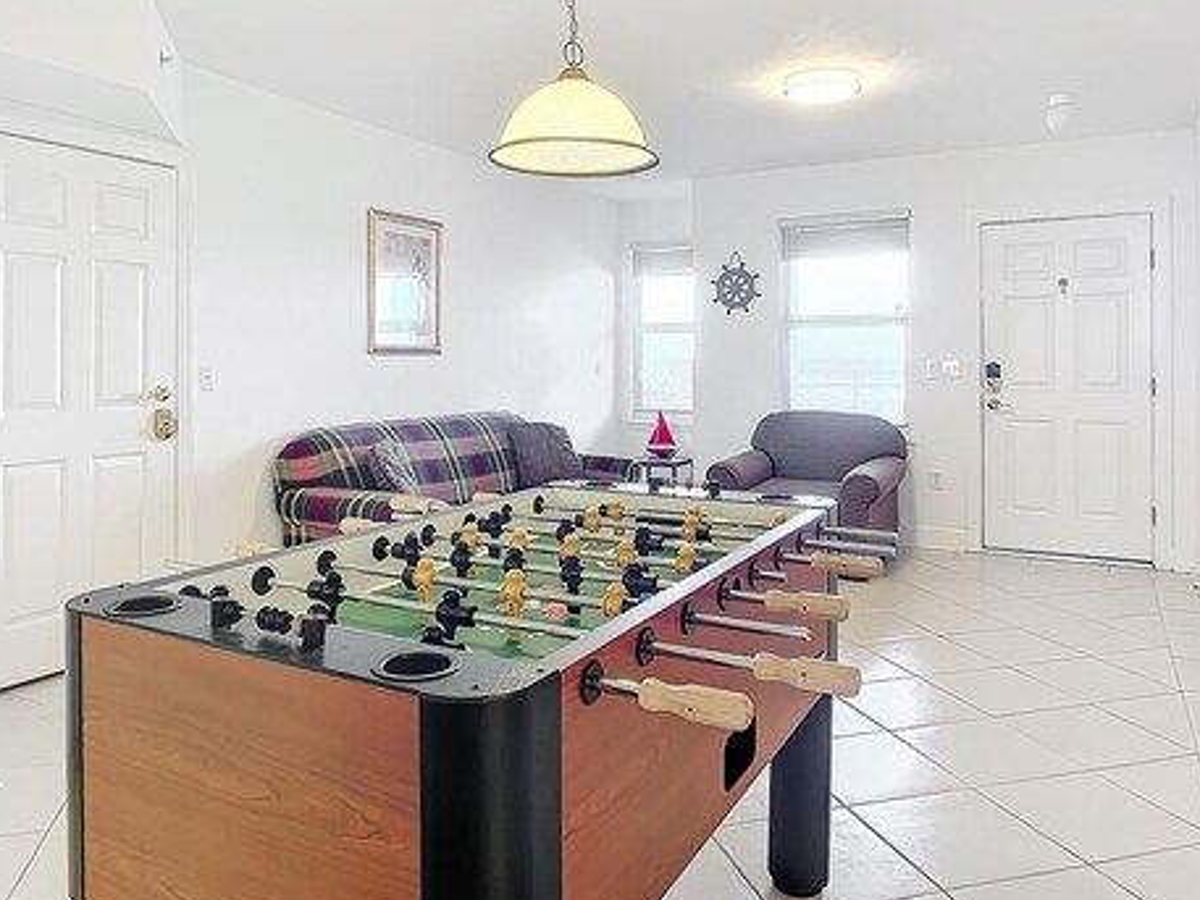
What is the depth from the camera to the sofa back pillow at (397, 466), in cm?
424.6
